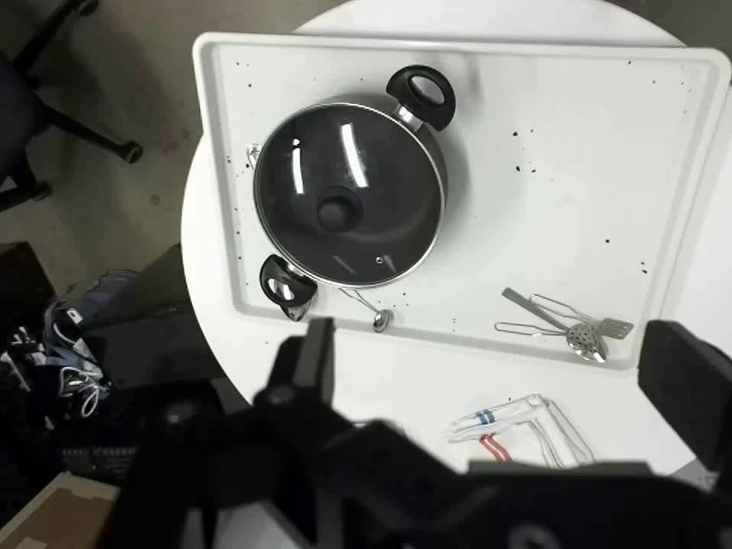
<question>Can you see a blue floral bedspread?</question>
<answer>no</answer>
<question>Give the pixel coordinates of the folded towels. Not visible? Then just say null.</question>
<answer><528, 435></answer>
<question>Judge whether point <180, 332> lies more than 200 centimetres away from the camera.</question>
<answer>no</answer>
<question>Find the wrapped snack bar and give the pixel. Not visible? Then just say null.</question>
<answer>null</answer>
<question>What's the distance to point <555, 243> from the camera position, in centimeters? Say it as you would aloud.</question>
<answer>seventy-eight centimetres</answer>
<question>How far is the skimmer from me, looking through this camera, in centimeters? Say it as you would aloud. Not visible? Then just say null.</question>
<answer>eighty-two centimetres</answer>
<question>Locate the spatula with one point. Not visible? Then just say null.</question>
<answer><616, 328></answer>
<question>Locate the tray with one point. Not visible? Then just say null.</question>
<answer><576, 197></answer>
